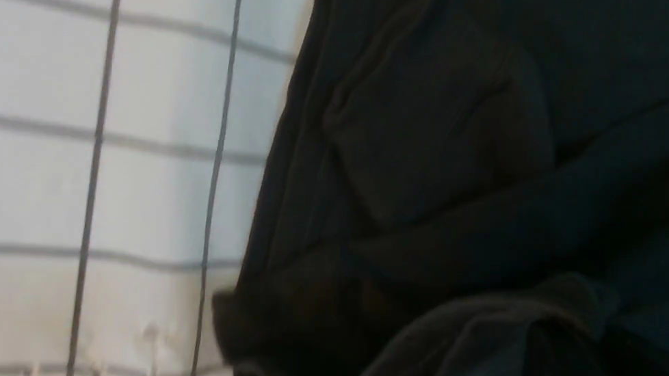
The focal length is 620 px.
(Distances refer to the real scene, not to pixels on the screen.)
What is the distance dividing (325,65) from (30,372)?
6.33 inches

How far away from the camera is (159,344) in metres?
0.24

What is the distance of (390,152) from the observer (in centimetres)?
26.2

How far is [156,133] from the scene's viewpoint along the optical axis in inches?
9.29

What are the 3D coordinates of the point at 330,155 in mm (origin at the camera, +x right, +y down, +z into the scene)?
(-2, -14, 260)

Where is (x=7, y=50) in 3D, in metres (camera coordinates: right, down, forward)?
(-0.110, -0.046, 0.213)

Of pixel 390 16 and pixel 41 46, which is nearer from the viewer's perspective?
pixel 41 46

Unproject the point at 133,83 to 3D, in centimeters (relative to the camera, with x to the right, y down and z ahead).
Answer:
(-7.4, -3.8, 23.1)

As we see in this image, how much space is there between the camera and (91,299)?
0.755ft

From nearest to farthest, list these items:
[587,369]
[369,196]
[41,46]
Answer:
[587,369] < [41,46] < [369,196]

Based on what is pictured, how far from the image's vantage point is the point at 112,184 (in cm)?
23.1

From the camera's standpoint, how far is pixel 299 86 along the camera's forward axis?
25.7 centimetres

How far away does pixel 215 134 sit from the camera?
24.5 centimetres

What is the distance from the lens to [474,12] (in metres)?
0.27

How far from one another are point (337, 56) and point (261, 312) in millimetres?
111

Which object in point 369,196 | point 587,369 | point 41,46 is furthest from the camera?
point 369,196

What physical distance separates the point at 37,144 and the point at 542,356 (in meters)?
0.18

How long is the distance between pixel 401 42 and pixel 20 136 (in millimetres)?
150

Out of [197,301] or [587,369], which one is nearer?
[587,369]

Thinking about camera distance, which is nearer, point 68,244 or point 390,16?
point 68,244

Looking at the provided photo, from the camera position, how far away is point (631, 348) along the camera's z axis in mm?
101

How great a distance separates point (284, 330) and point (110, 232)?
78mm

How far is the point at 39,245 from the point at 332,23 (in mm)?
141
